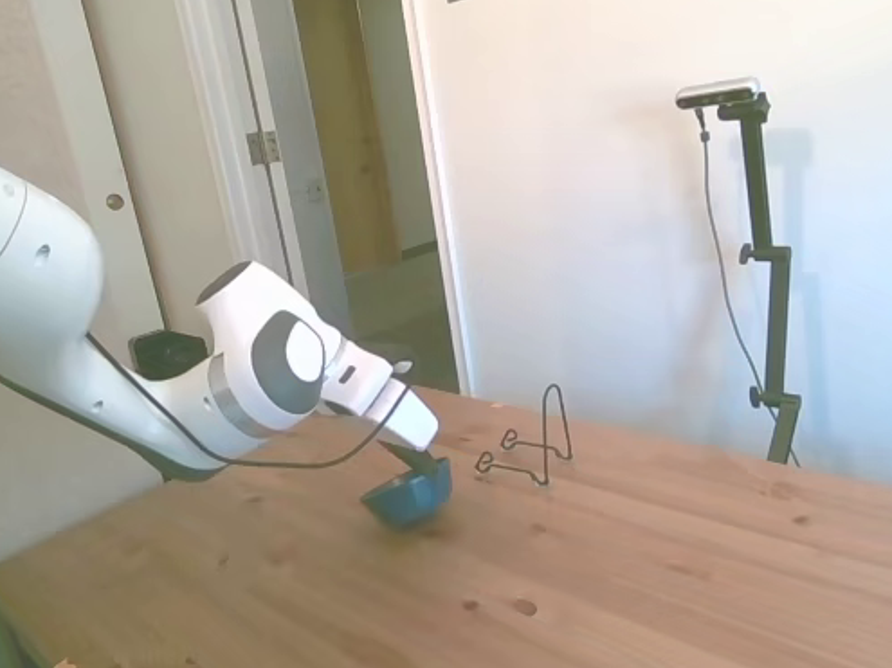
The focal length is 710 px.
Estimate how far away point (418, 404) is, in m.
0.74
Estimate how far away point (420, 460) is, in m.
0.85
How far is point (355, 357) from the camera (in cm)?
74.5
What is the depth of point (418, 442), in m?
0.74
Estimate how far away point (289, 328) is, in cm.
65.3
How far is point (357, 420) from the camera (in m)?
0.79
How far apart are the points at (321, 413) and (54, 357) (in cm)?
29.0
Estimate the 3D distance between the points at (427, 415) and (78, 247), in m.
0.38
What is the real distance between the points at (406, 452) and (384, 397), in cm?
12.9
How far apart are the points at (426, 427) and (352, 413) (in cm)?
8.0
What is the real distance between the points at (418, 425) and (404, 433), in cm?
1.8
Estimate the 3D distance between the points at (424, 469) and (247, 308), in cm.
31.1
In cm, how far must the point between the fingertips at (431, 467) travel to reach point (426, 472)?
1.7
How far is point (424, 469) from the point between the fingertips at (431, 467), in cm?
2.0
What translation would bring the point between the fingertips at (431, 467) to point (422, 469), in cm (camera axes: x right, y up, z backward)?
-0.9, 0.3, 2.1
